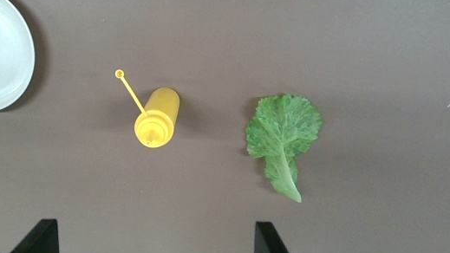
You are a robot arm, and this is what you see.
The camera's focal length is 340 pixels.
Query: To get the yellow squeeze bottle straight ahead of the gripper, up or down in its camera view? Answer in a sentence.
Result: Shift up, then it points at the yellow squeeze bottle.
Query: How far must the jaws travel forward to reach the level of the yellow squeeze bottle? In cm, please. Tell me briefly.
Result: 23.4 centimetres in the pointing direction.
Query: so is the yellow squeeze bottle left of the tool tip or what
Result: Yes.
